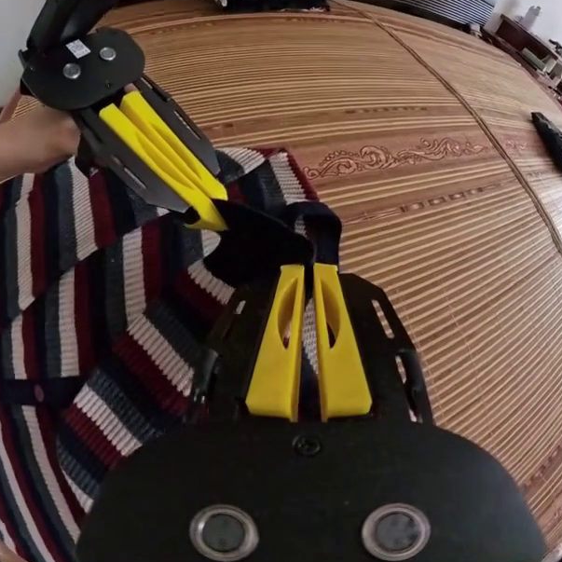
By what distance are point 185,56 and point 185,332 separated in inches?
23.39

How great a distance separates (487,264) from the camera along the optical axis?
324mm

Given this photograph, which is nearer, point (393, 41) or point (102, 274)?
point (102, 274)

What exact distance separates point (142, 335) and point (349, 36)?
0.859 meters

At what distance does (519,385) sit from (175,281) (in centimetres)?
48.8

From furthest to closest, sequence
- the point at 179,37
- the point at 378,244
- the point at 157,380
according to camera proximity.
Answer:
1. the point at 179,37
2. the point at 378,244
3. the point at 157,380

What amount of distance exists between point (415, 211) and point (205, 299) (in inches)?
12.20

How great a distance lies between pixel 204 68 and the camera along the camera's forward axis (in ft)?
1.385

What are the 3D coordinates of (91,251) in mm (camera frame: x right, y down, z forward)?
(-243, -28, 288)

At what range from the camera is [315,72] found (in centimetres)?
43.8

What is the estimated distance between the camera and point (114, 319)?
0.273m

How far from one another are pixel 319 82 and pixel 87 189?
46.7cm

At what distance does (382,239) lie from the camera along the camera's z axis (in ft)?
1.074

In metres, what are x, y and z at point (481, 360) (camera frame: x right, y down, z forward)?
(0.263, 0.118, 0.283)

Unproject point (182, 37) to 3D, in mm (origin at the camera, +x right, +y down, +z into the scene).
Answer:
(-285, -613, 468)

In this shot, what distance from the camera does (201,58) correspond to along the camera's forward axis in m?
0.436

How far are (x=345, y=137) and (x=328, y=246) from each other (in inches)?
8.24

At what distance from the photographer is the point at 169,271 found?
0.292 m

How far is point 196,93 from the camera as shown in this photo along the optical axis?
1.294 feet

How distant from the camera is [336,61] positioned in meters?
0.461

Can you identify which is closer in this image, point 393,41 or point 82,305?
point 82,305

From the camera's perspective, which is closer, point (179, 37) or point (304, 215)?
point (304, 215)

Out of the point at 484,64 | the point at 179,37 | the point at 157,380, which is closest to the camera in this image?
the point at 157,380
